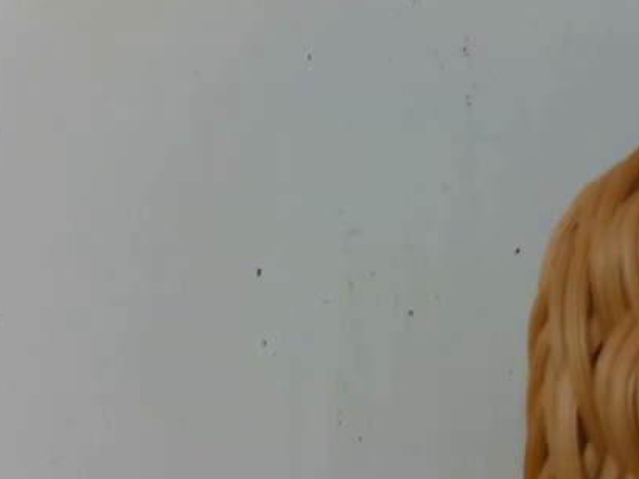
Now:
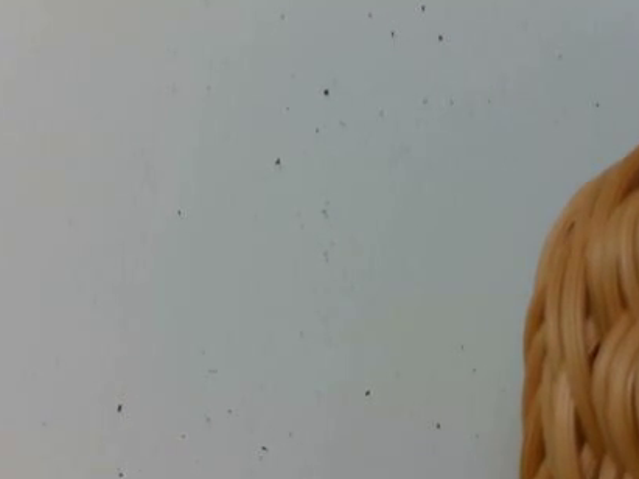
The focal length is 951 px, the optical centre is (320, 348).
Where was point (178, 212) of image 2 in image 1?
[307, 57]
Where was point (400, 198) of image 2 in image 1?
[545, 32]
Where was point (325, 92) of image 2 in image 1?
out of view
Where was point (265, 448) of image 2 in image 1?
[412, 312]
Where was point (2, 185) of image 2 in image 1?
[124, 36]
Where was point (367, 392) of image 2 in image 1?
[517, 249]
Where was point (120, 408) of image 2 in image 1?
[260, 272]
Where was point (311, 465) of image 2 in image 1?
[461, 329]
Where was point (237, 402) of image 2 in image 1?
[380, 263]
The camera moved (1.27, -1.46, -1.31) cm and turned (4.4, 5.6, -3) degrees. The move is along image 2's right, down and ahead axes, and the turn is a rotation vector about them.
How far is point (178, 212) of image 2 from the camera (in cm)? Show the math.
In image 1: (307, 57)
Lens distortion: small
Without the rotation = (307, 57) rotated by (-4.4, -5.6, 3) degrees = (228, 131)
Parallax in y = 131 - 212 = -81 px
Pixels from centre = 131 - 348 = -217 px
Depth = (focal length · move down - pixels from centre · move ahead) / parallax = (951 · (-1.46) - (-217) · (-1.31)) / (-81) = (-1388.46 - 284.27) / (-81) = -1672.73 / (-81) = 20.7 cm
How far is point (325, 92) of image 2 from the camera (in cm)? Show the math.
In image 1: out of view, so can't triangulate
Estimated depth ≈ 23.7 cm
